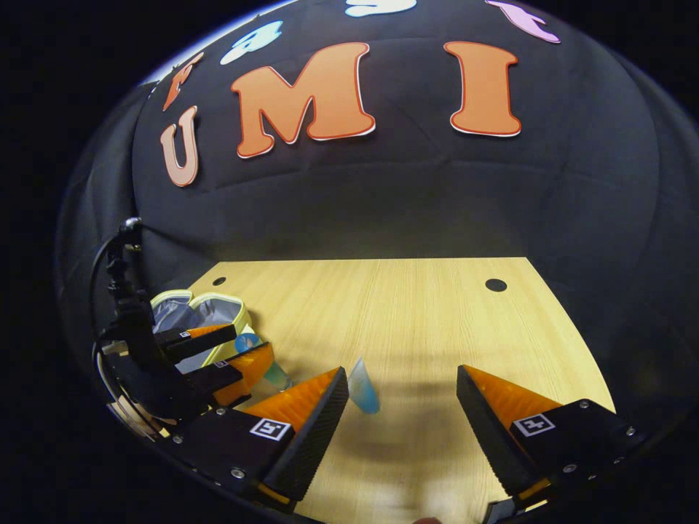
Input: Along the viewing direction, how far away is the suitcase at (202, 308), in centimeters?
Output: 52.4cm
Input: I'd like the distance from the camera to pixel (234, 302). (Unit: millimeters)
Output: 477mm
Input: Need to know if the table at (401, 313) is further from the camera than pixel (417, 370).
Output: Yes
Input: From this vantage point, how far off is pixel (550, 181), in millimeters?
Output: 370mm
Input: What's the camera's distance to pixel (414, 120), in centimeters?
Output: 38.1cm
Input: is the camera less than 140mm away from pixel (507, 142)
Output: No
